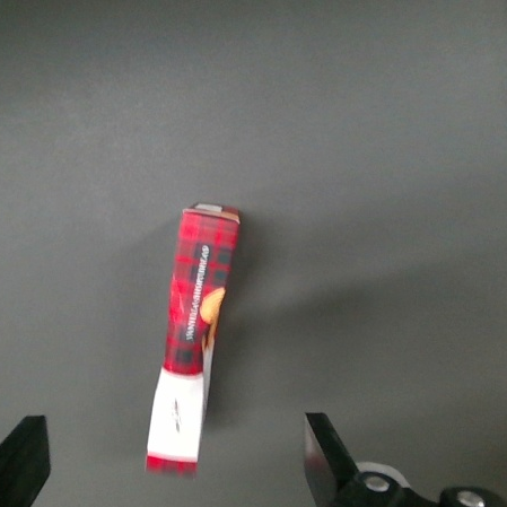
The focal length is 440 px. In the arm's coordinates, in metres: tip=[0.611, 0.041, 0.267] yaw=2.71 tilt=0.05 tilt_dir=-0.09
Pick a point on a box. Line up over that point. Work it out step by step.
Box: pixel (200, 328)
Going straight down, the gripper lands at: (197, 310)
Offset right in the picture ≈ 0.002 m
Offset up in the picture ≈ -0.013 m
Picture right, in the arm's axes = (cos(yaw), sin(yaw)) = (cos(2.71), sin(2.71)) = (-0.908, 0.418)
Picture up, in the arm's axes = (-sin(yaw), cos(yaw)) = (-0.418, -0.908)
Move = offset right × picture right + offset up × picture up = 0.002 × (-0.908, 0.418) + (-0.013) × (-0.418, -0.908) = (0.004, 0.013) m
New position = tip + move = (0.611, 0.041) + (0.004, 0.013) = (0.615, 0.054) m
Length of the move = √(0.004² + 0.013²) = 0.014 m
Lined up already (within 0.02 m)? 0.014 < 0.02, so yes
